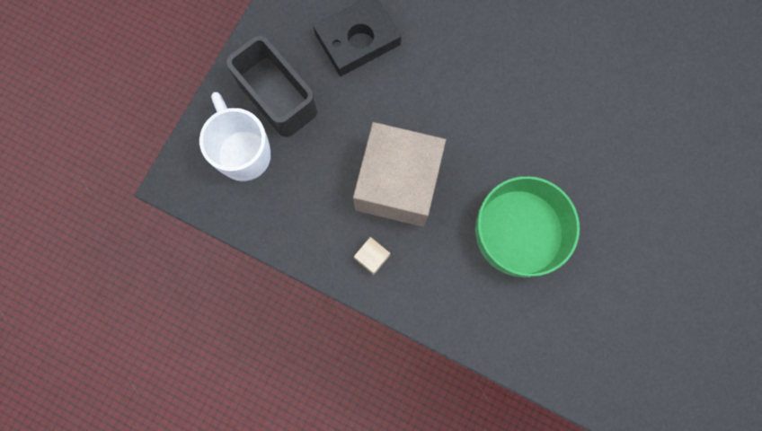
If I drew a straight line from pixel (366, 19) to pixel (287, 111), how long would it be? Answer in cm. 15
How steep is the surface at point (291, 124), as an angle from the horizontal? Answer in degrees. 90
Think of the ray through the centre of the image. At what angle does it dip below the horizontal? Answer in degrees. 79
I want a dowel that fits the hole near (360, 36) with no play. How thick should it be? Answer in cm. 3
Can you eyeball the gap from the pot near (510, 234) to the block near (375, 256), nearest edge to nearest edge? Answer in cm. 10
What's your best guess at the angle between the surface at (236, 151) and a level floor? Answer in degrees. 0
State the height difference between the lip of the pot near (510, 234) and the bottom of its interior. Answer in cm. 5
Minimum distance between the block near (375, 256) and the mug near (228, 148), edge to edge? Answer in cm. 16
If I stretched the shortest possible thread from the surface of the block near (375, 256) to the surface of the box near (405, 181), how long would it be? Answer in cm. 3
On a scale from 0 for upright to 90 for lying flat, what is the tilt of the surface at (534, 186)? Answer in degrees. 5
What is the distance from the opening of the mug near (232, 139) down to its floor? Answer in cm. 6
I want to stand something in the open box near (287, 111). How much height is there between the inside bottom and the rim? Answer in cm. 5
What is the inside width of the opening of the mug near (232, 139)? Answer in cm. 7
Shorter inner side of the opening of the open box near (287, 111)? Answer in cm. 5
